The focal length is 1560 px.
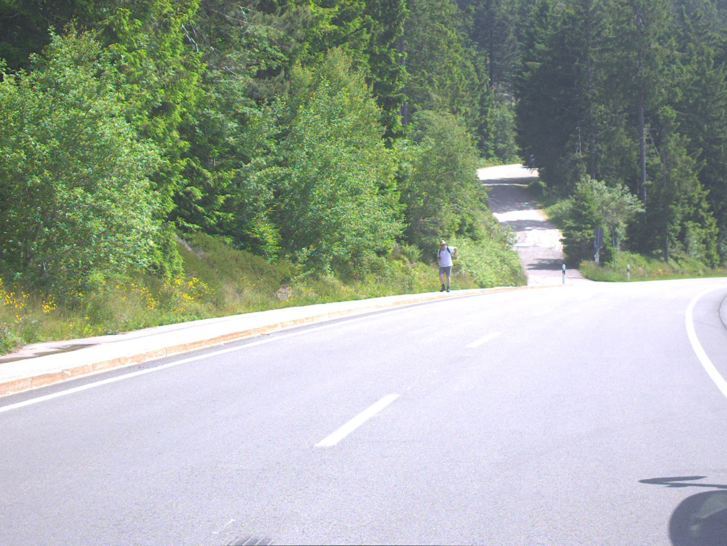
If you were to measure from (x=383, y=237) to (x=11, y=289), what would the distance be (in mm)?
26275

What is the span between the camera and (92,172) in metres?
26.2

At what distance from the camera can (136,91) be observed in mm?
32793

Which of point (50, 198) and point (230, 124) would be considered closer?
point (50, 198)

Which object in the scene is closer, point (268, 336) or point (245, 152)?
point (268, 336)

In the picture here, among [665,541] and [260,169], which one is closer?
[665,541]

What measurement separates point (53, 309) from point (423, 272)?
3289cm

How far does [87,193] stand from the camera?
26037 mm

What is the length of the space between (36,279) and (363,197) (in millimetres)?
22236

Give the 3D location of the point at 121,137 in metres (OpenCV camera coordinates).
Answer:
(-4.11, -2.30, 26.47)

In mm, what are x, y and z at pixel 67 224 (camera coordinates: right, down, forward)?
(-5175, -844, 27141)

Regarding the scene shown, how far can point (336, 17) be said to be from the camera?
54.9 m

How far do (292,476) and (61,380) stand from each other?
281 inches

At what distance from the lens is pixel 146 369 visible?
18960 millimetres

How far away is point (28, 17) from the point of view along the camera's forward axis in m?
34.6

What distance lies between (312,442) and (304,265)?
3326 cm

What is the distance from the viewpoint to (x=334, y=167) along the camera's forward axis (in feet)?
152

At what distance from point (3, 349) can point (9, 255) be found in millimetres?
6812

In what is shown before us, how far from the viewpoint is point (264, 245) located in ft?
145

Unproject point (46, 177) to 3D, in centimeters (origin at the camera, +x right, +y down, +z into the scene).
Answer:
(-524, -156, 2566)

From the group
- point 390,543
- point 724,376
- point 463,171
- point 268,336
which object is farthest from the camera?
point 463,171

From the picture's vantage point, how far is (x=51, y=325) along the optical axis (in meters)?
24.4

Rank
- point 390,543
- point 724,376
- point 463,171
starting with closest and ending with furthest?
point 390,543 → point 724,376 → point 463,171
